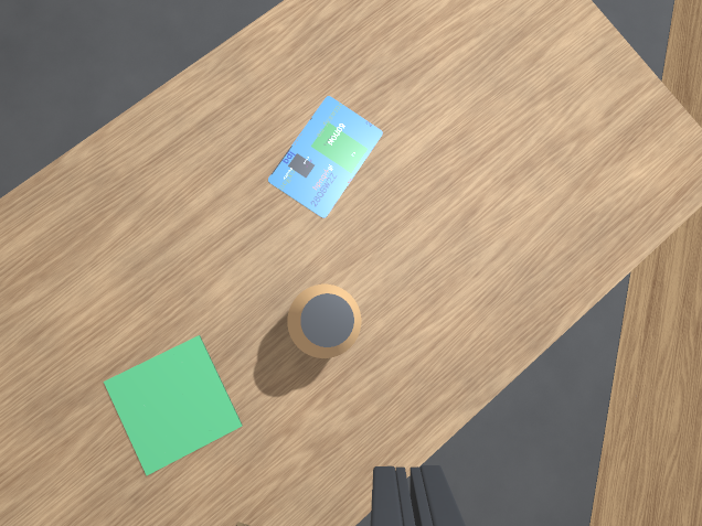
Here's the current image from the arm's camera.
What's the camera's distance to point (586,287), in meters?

0.42 m.

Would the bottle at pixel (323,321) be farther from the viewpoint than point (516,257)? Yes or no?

No.

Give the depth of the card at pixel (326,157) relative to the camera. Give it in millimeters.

408 mm.

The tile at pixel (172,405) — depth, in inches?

15 in.

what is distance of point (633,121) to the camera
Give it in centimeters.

44 cm.

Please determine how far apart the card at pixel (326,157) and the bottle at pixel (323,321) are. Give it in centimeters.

17 cm.

